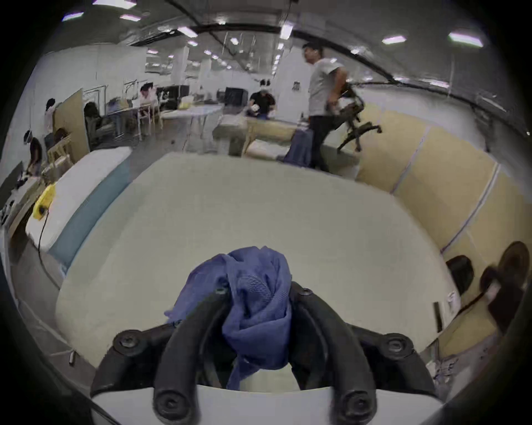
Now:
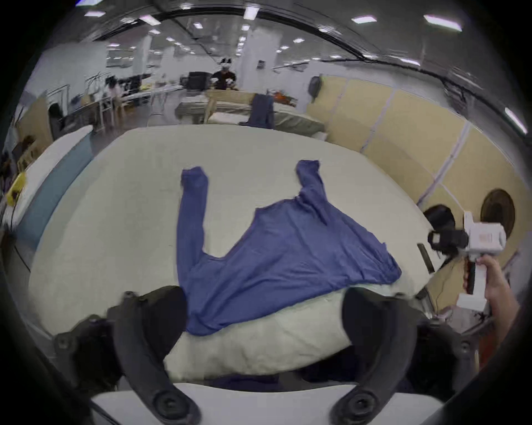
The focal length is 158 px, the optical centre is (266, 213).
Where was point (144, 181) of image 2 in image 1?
[187, 229]
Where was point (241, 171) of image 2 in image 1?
[281, 227]
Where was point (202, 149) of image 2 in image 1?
[242, 194]
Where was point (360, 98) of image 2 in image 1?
[395, 131]
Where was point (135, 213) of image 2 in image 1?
[180, 266]
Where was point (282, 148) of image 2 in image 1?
[319, 196]
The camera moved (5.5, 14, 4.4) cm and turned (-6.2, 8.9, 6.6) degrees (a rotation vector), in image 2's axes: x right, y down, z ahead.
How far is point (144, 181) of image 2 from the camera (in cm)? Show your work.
Match in image 1: (187, 229)
Lens distortion: too large to triangulate
Depth ≈ 40.9 cm
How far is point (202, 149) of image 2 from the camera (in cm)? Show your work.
Match in image 1: (242, 194)
Lens distortion: too large to triangulate
Depth ≈ 61.2 cm
